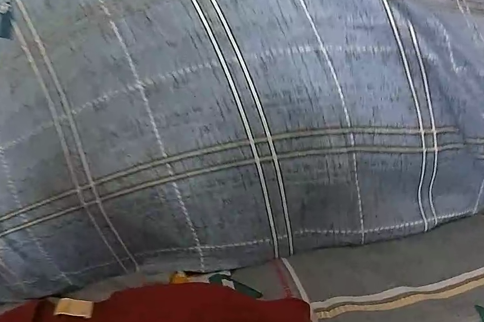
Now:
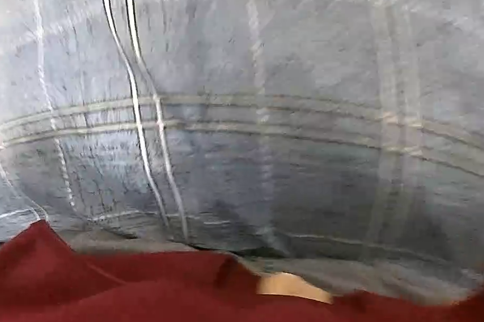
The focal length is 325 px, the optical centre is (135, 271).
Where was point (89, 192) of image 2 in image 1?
out of view
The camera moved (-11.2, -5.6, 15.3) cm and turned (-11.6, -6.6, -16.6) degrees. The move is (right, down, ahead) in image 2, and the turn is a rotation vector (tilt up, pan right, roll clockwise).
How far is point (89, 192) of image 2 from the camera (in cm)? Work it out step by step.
In image 1: out of view, so can't triangulate
Depth by eye: about 23.5 cm
